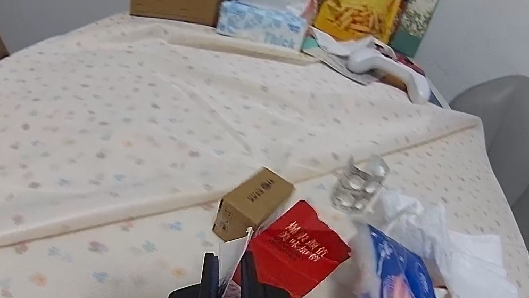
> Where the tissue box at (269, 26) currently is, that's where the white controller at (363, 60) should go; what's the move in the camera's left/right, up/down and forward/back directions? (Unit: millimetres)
left 163 mm, up 39 mm, back 19 mm
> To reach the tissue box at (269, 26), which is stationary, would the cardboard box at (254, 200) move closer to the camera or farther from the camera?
farther
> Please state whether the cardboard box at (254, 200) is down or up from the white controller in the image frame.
down
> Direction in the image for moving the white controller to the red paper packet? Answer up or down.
down
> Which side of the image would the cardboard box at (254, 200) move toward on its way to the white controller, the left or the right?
right
